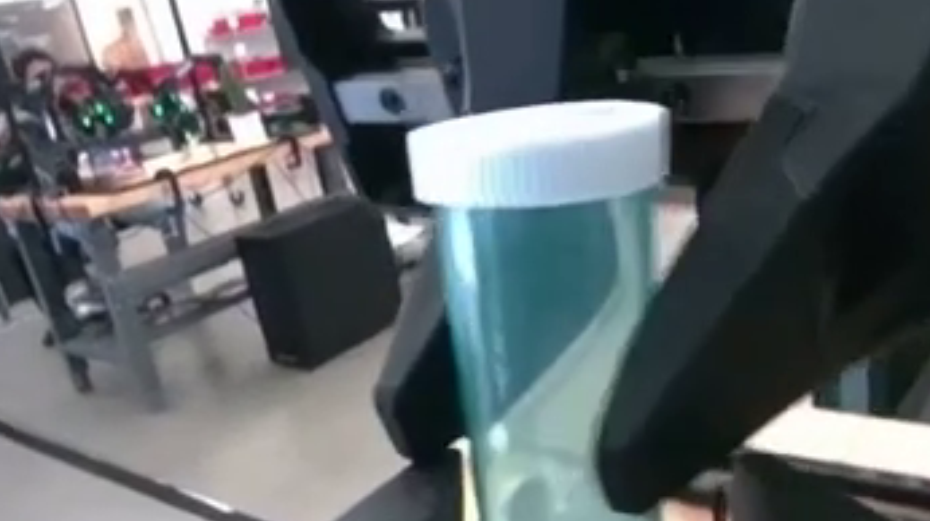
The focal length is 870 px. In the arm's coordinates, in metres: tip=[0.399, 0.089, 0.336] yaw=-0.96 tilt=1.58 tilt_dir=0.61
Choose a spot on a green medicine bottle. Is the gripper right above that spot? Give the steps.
Green medicine bottle: pixel (555, 363)
Where the gripper would land: (616, 494)
Offset right in the picture ≈ -0.005 m
Offset up in the picture ≈ -0.003 m
Picture right, in the arm's axes = (cos(yaw), sin(yaw)) = (cos(-0.96), sin(-0.96)) = (0.574, -0.819)
Picture up, in the arm's axes = (-sin(yaw), cos(yaw)) = (0.819, 0.574)
Move = offset right × picture right + offset up × picture up = -0.005 × (0.574, -0.819) + (-0.003) × (0.819, 0.574) = (-0.005, 0.002) m
New position = tip + move = (0.399, 0.089) + (-0.005, 0.002) = (0.394, 0.091) m
Distance to move = √((-0.005)² + 0.002²) = 0.005 m
Lined up (within 0.02 m)? 0.005 < 0.02, so yes
